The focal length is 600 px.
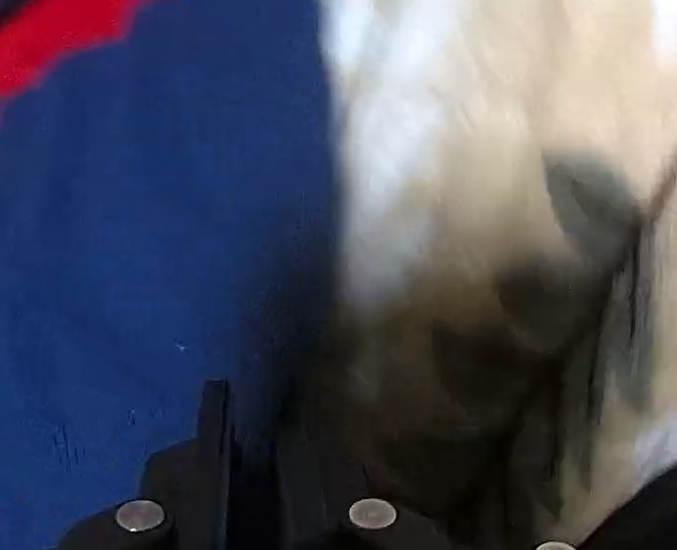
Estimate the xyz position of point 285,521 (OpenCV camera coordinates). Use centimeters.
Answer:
(-0.7, 3.7, 8.4)

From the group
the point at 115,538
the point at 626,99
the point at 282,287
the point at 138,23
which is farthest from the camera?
the point at 138,23

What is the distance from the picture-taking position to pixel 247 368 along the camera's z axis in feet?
0.483

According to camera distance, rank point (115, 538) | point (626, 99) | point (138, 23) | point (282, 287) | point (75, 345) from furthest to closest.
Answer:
point (138, 23), point (75, 345), point (282, 287), point (626, 99), point (115, 538)

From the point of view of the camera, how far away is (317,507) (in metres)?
0.086

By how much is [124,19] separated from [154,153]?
0.082 m

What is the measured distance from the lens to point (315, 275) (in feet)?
0.480

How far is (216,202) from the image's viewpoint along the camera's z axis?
0.532 feet

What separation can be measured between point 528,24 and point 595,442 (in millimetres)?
94

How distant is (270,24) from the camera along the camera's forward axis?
17.0cm

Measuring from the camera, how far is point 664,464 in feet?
0.355

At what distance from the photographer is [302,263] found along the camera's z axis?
5.83 inches

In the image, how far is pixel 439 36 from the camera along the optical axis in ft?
0.464

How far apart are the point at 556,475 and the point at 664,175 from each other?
0.067 m

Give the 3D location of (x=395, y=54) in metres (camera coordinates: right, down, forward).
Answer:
(0.016, -0.056, 0.147)

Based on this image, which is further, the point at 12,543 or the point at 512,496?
the point at 12,543

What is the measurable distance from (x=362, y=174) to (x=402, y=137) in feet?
0.045

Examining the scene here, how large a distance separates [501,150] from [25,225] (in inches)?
6.78

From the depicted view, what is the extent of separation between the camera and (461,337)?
0.431 feet

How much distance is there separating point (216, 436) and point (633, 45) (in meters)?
0.121

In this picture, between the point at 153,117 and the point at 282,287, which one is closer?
the point at 282,287

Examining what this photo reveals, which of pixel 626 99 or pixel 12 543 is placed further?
pixel 12 543

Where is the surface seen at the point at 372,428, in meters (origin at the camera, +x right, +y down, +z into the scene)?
(0.009, 0.036, 0.137)
